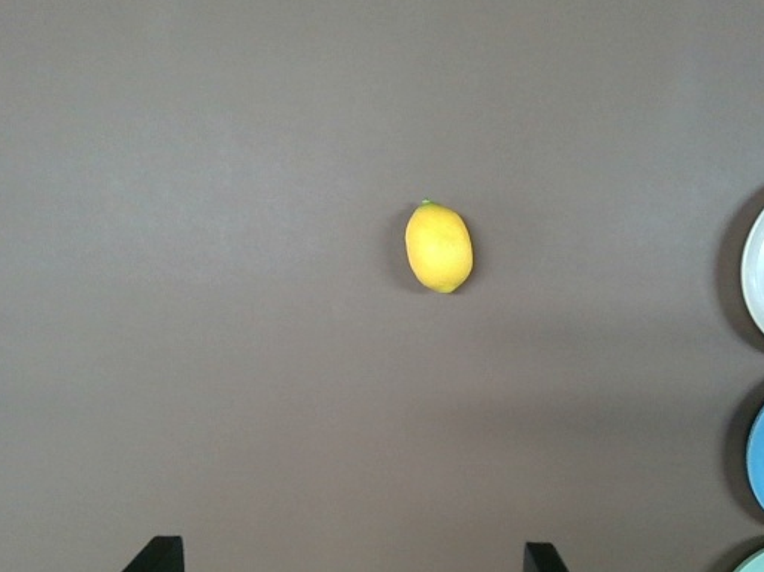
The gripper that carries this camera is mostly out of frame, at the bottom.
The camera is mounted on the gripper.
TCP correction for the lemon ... 2.1 inches right / 5.5 inches up
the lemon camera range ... 21.6 inches
